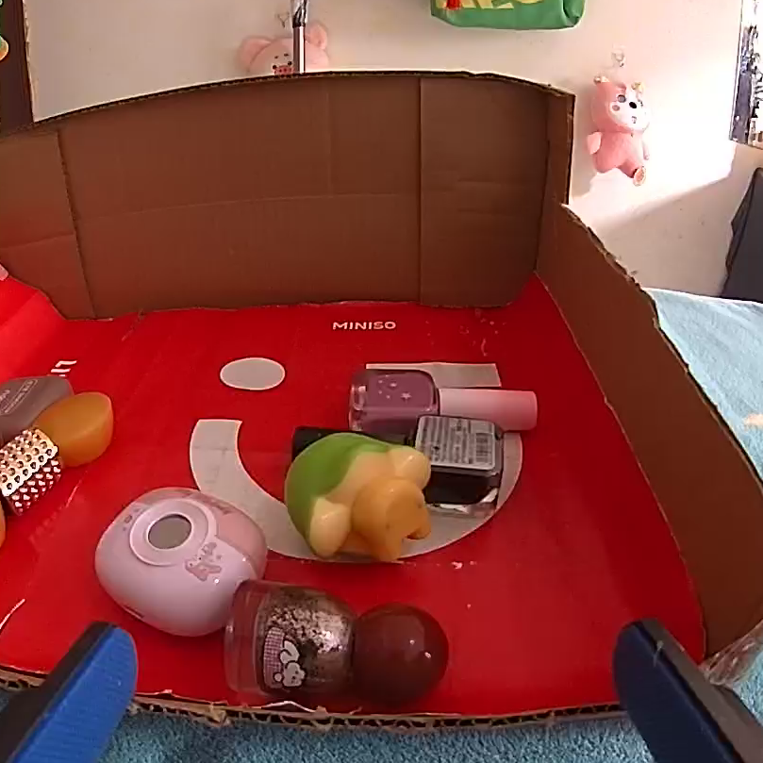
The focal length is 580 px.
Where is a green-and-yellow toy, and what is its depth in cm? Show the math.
Location: (352, 489)
Endpoints: (285, 497), (422, 497)
Size in the image = 422 − 285 = 137 px
Physical size ≈ 4.3 cm
Depth = focal length × physical size / size in the image = 580 × 4.3 / 137 = 18.2 cm
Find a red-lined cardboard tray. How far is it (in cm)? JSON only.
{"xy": [635, 506], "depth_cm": 17.7}
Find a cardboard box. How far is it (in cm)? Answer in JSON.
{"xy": [331, 187], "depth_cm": 29.2}
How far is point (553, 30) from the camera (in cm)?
98.0
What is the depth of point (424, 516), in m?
0.181
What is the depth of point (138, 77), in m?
1.054
